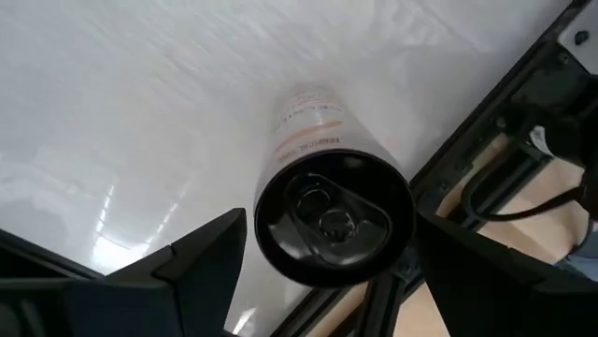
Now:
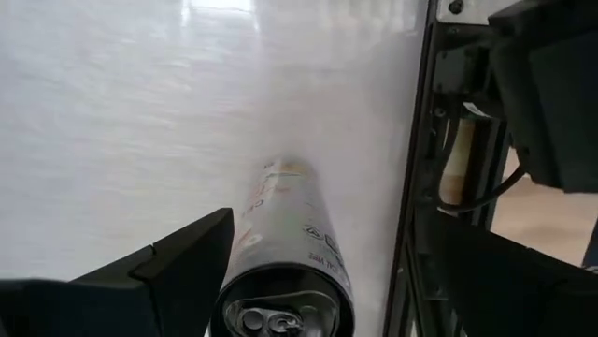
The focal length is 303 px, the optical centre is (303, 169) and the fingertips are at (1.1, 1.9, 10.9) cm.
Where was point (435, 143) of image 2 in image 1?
[475, 148]
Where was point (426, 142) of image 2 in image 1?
[469, 143]
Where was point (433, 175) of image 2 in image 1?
[456, 174]
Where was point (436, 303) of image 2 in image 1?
[397, 281]
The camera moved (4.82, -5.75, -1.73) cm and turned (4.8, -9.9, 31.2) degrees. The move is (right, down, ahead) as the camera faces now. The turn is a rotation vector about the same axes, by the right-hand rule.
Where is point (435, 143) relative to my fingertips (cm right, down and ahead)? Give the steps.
Match in image 1: (475, 148)
Lens distortion: small
Corrected for the turn = (475, 148) rotated by (-4.8, 9.9, -31.2) degrees = (512, 62)
Disparity in y = 62 - 143 = -81 px
Pixels from centre = 62 - 169 = -107 px
Depth = (focal length * move down - pixels from centre * move ahead) / disparity = (303 * (-5.75) - (-107) * (-1.73)) / (-81) = (-1742.25 - 185.11) / (-81) = -1927.36 / (-81) = 23.8 cm
Right of the camera = (x - centre x) * depth / focal length = (435 - 303) * 23.8 / 303 = 10.4 cm
Down from the camera = (y - centre y) * depth / focal length = (143 - 169) * 23.8 / 303 = -2.0 cm
From the fingertips = (right, down, depth) - fingertips = (10.4, -2.0, 23.8) - (1.1, 1.9, 10.9) = (9.3, -3.9, 12.9) cm
If I closed now, would that point be between the fingertips? no
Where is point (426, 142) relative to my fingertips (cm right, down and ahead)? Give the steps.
Match in image 1: (469, 143)
Lens distortion: small
Corrected for the turn = (469, 143) rotated by (-4.8, 9.9, -31.2) degrees = (503, 61)
Disparity in y = 61 - 142 = -81 px
Pixels from centre = 61 - 169 = -108 px
Depth = (focal length * move down - pixels from centre * move ahead) / disparity = (303 * (-5.75) - (-108) * (-1.73)) / (-81) = (-1742.25 - 186.84) / (-81) = -1929.09 / (-81) = 23.8 cm
Right of the camera = (x - centre x) * depth / focal length = (426 - 303) * 23.8 / 303 = 9.7 cm
Down from the camera = (y - centre y) * depth / focal length = (142 - 169) * 23.8 / 303 = -2.1 cm
From the fingertips = (right, down, depth) - fingertips = (9.7, -2.1, 23.8) - (1.1, 1.9, 10.9) = (8.6, -4.0, 12.9) cm
If I closed now, would that point be between the fingertips? no
